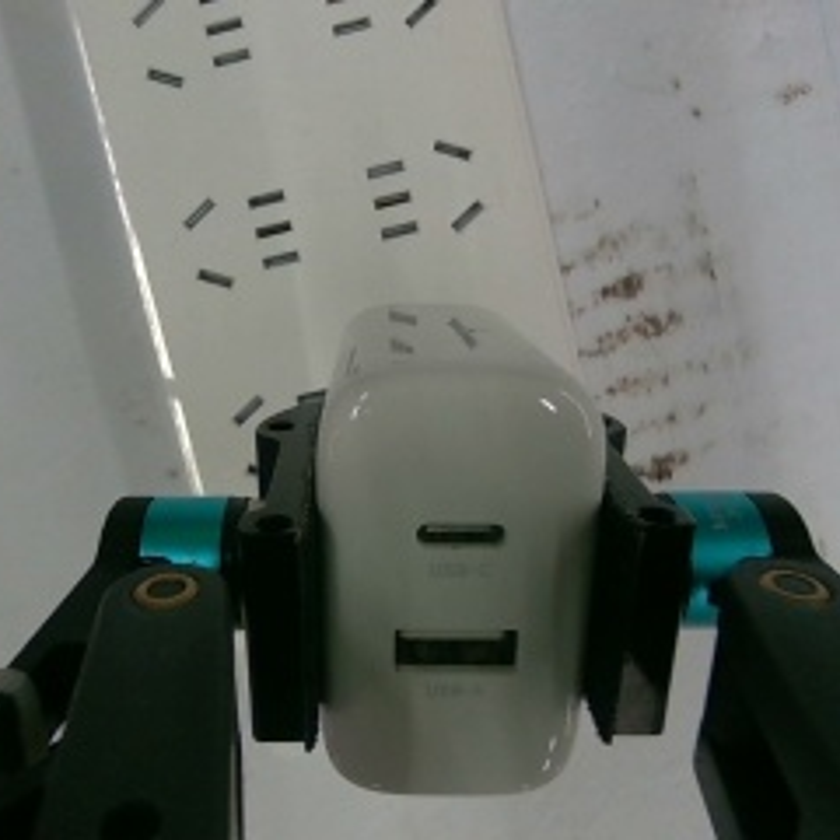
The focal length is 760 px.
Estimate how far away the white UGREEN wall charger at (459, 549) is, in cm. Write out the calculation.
True size ≈ 2.9 cm
Edge pixels: (327, 549), (593, 549)
Apparent size = 593 - 327 = 266 px
Distance from the camera = focal length · true size / apparent size = 760 · 2.9 / 266 = 8.3 cm
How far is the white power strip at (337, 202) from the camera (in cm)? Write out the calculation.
True size ≈ 8.3 cm
Edge pixels: (140, 251), (531, 155)
Apparent size = √((531 - 140)² + (251 - 155)²) = 403 px
Distance from the camera = focal length · true size / apparent size = 760 · 8.3 / 403 = 15.7 cm
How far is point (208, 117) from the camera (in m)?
0.16
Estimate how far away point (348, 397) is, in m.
0.08
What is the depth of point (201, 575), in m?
0.07
